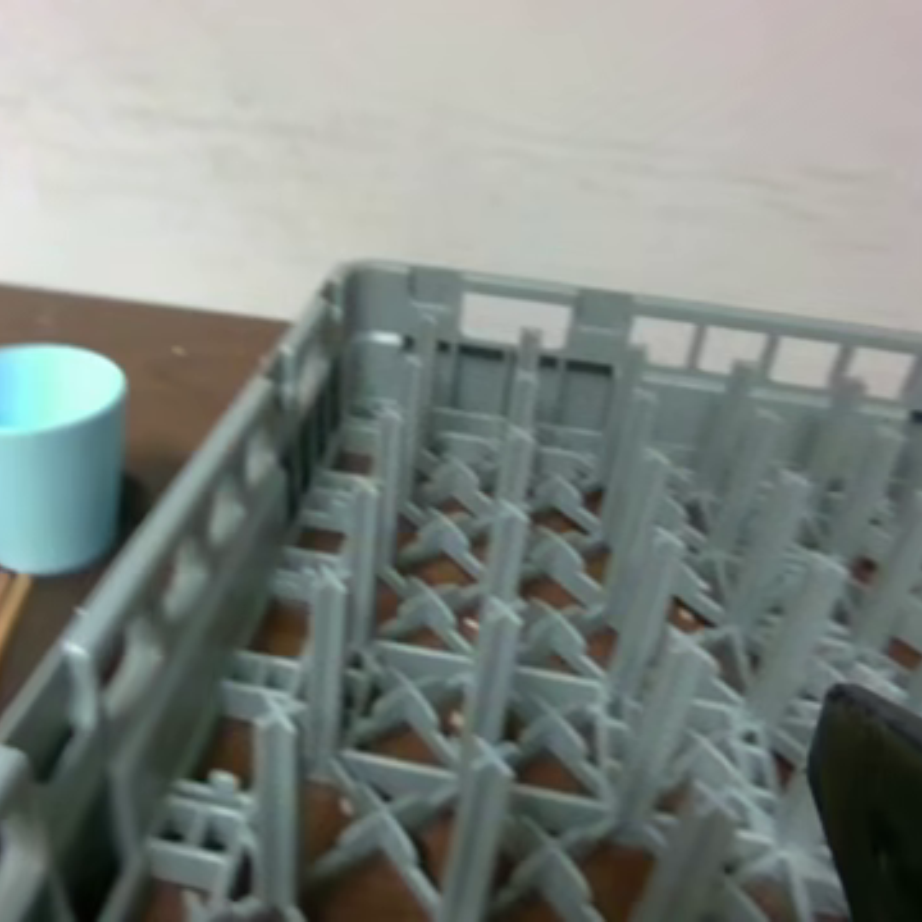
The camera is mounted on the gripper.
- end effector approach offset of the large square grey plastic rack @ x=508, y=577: 235 mm
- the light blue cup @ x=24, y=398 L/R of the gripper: Left
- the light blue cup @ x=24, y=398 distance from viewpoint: 377 mm
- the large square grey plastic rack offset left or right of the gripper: 50 mm to the right
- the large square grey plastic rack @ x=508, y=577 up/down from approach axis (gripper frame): 126 mm down
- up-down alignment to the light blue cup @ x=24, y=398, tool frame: 61 mm down
